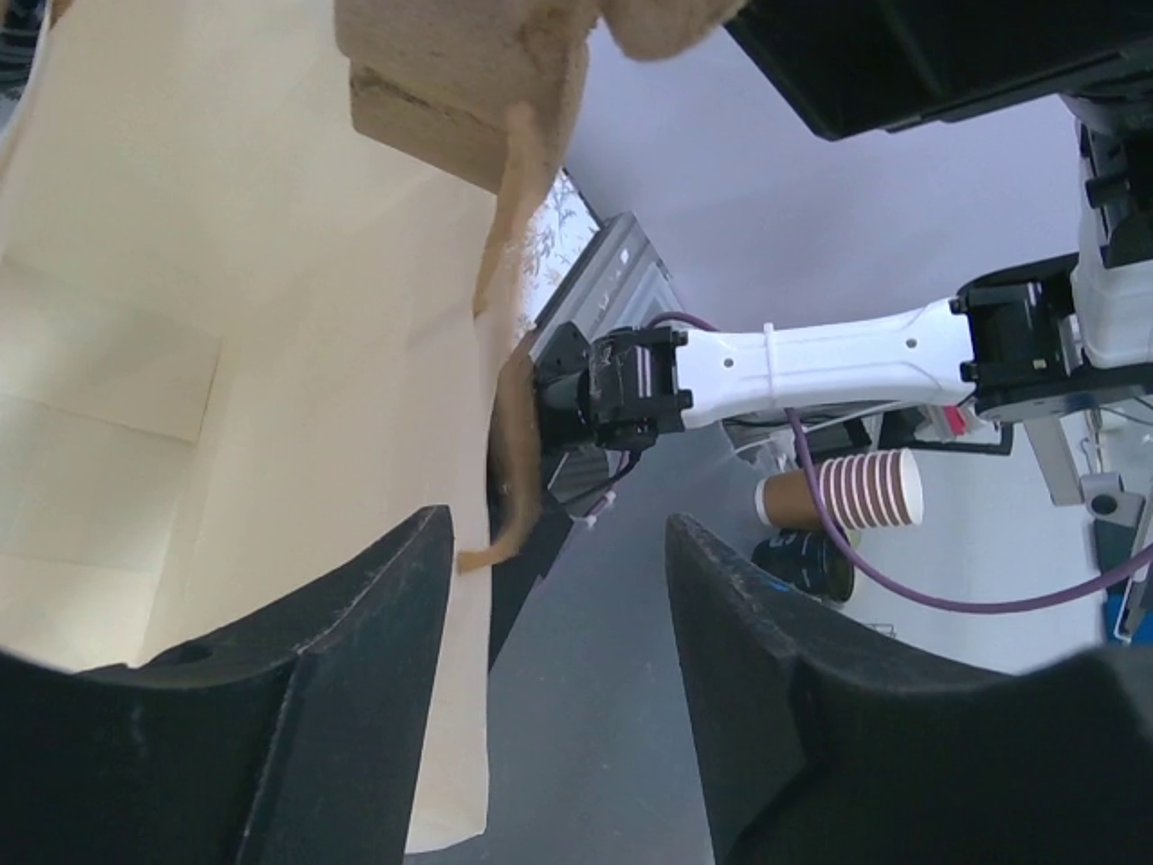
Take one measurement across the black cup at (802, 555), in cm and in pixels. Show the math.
Physical span: about 10.6 cm
Opposite edges: (769, 538), (853, 583)
Span in pixels = sqrt((853 - 769)^2 + (583 - 538)^2) = 95 px
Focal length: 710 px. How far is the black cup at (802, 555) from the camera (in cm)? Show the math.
Depth = focal length * physical span / span in pixels = 710 * 10.6 / 95 = 79.2 cm
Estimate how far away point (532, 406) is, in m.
0.598
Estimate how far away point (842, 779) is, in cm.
5.7
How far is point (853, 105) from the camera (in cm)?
14.6
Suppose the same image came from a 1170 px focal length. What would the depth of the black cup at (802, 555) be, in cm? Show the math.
Depth = focal length * physical span / span in pixels = 1170 * 10.6 / 95 = 130.5 cm
